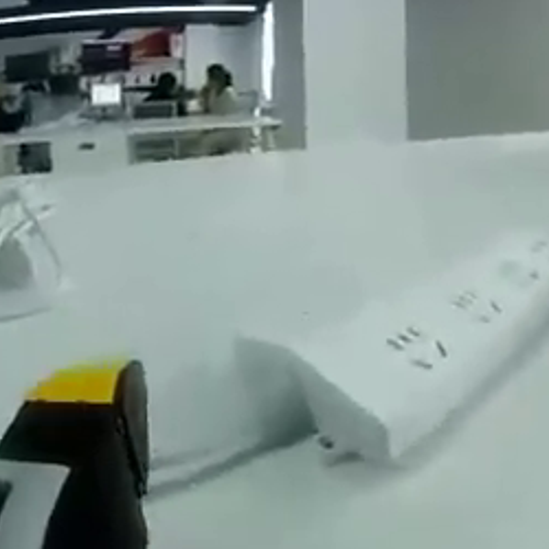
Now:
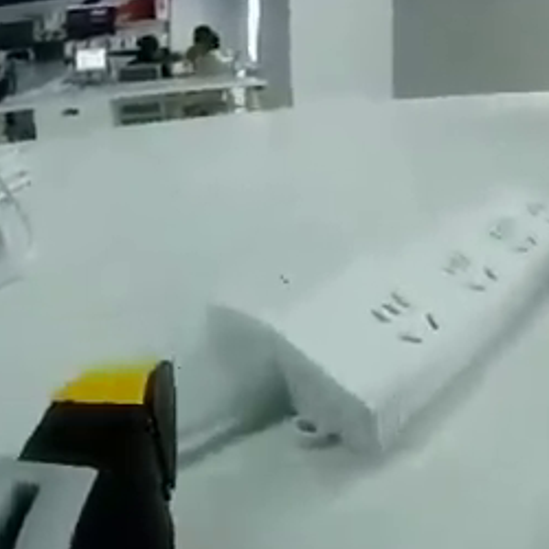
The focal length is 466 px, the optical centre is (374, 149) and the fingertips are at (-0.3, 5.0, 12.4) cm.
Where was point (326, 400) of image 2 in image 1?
[343, 419]
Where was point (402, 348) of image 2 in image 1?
[415, 373]
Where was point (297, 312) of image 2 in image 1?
[317, 339]
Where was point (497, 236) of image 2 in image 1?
[503, 273]
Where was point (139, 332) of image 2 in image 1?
[167, 359]
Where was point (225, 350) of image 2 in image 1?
[249, 374]
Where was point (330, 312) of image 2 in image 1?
[347, 340]
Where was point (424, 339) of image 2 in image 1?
[435, 365]
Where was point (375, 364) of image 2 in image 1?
[389, 387]
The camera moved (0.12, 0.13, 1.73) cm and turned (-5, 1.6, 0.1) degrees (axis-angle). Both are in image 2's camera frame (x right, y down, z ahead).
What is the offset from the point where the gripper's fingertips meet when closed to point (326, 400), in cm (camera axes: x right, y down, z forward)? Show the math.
Same point in image 1: (343, 419)
Lens distortion: too large to triangulate
Depth ≈ 13.4 cm
Right of the camera ≈ -1.6 cm
Down from the camera ≈ 8.1 cm
From the fingertips = (right, down, depth) − fingertips = (-1.6, 8.1, 13.4) − (-0.3, 5.0, 12.4) = (-1.3, 3.1, 1.0) cm
Is that point where the fingertips would close? no
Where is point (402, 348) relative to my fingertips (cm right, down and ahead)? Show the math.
Same point in image 1: (415, 373)
Lens distortion: too large to triangulate
Depth ≈ 15.3 cm
Right of the camera ≈ 1.0 cm
Down from the camera ≈ 7.0 cm
From the fingertips = (right, down, depth) − fingertips = (1.0, 7.0, 15.3) − (-0.3, 5.0, 12.4) = (1.3, 2.0, 2.9) cm
Is that point where the fingertips would close? no
